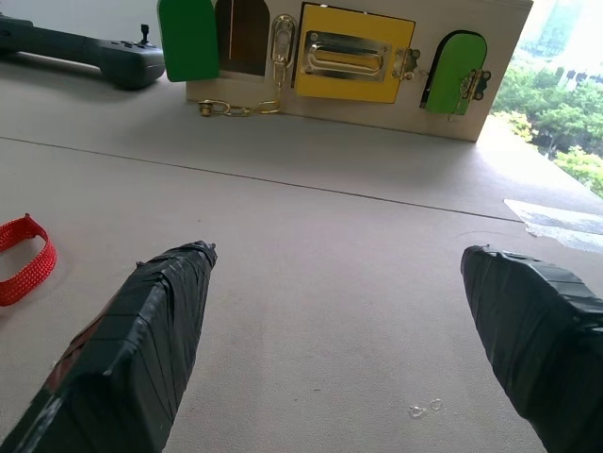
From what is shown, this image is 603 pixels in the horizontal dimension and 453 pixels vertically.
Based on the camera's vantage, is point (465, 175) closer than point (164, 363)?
No

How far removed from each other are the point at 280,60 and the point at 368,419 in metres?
0.304

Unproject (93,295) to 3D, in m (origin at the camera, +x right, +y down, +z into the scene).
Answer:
(-0.077, 0.026, 0.140)

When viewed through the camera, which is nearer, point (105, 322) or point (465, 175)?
point (105, 322)

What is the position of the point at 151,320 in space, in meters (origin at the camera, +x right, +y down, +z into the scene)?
(-0.025, 0.016, 0.063)

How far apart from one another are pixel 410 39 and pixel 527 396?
32.5 centimetres

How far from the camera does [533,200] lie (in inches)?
10.87

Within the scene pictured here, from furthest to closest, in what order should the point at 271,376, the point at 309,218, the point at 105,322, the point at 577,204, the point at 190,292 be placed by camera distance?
the point at 577,204 > the point at 309,218 > the point at 271,376 > the point at 190,292 > the point at 105,322

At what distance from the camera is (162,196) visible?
208mm

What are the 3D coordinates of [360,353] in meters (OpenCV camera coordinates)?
(0.023, 0.046, 0.136)

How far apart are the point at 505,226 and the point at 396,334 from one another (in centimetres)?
13.7

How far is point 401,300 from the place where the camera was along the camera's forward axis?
0.533 ft

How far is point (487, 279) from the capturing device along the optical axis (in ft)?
0.288

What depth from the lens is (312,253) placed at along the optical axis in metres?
0.183

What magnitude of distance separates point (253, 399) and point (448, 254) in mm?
132

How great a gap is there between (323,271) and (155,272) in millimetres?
107

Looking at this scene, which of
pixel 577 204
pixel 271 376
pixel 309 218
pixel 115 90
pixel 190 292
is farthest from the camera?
pixel 115 90

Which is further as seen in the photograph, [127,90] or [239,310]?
[127,90]

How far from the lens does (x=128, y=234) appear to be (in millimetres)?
175

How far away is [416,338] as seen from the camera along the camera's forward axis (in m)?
0.145

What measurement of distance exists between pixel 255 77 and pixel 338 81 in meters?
0.077

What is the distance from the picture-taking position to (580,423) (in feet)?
0.199

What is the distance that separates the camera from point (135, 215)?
189mm
